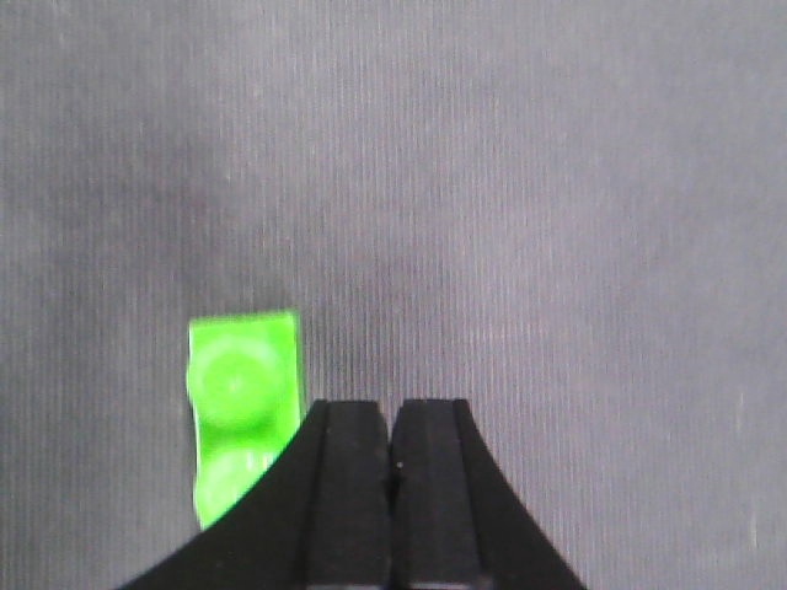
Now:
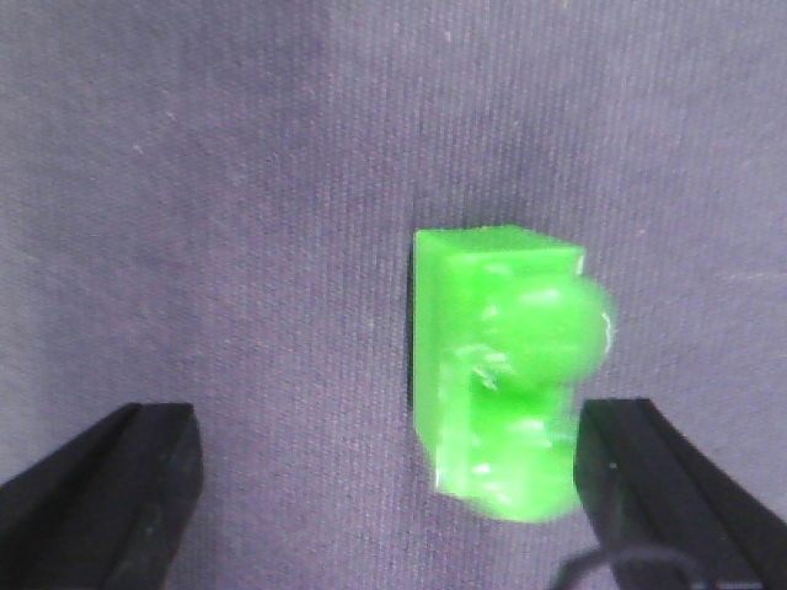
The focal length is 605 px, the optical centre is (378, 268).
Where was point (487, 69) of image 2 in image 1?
[260, 194]
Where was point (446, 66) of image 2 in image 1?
[228, 193]
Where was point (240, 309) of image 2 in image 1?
[56, 412]
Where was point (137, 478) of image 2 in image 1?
on the gripper
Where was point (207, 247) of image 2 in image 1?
[24, 358]
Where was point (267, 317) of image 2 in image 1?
[82, 417]
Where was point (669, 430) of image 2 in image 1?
on the gripper
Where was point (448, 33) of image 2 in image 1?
[226, 169]
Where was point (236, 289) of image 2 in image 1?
[52, 394]
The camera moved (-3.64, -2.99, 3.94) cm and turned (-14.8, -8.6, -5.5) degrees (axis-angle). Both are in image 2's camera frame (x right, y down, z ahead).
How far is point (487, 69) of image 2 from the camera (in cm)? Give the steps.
Same point in image 1: (260, 194)
Lens distortion: small
With the camera's turn undone = (260, 194) rotated by (14.8, 8.6, 5.5) degrees = (363, 22)
Parallax in x = 363 − 487 = -124 px
Pixels from centre = 363 − 378 = -15 px
Depth = (focal length × move right − pixels from centre × move ahead) / parallax = (605 × (-3.64) − (-15) × 3.94) / (-124) = (-2202.2 − (-59.1)) / (-124) = -2143.1 / (-124) = 17.3 cm
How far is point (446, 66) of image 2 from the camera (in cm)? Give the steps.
Same point in image 1: (228, 193)
Lens distortion: small
With the camera's turn undone = (228, 193) rotated by (14.8, 8.6, 5.5) degrees = (331, 19)
Parallax in x = 331 − 446 = -115 px
Pixels from centre = 331 − 378 = -47 px
Depth = (focal length × move right − pixels from centre × move ahead) / parallax = (605 × (-3.64) − (-47) × 3.94) / (-115) = (-2202.2 − (-185.18)) / (-115) = -2017.02 / (-115) = 17.5 cm
